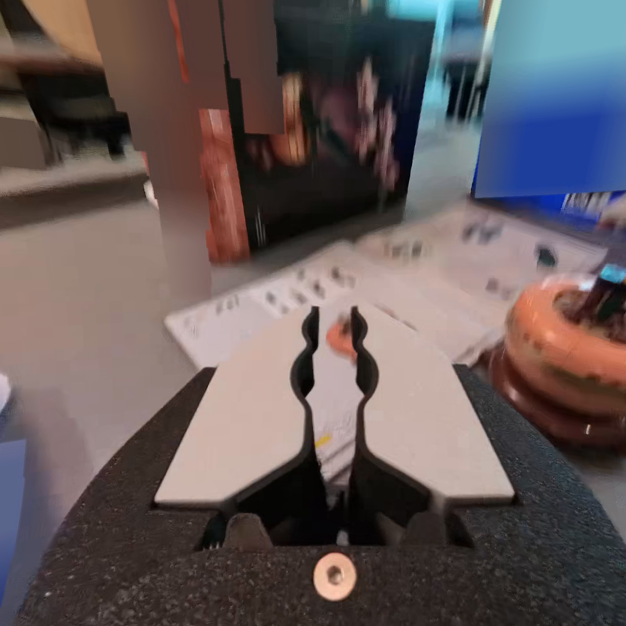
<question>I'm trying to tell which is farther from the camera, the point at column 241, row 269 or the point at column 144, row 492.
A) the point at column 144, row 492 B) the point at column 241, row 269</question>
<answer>B</answer>
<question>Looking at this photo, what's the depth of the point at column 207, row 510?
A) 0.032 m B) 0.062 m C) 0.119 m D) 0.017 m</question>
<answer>B</answer>
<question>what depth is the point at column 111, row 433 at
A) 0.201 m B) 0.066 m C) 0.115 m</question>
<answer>A</answer>
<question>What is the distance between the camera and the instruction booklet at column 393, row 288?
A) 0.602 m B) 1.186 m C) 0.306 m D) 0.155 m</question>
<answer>C</answer>
